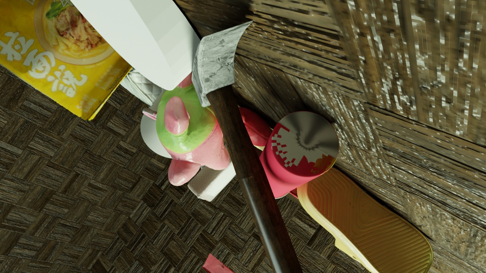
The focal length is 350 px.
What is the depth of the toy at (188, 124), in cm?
56.5
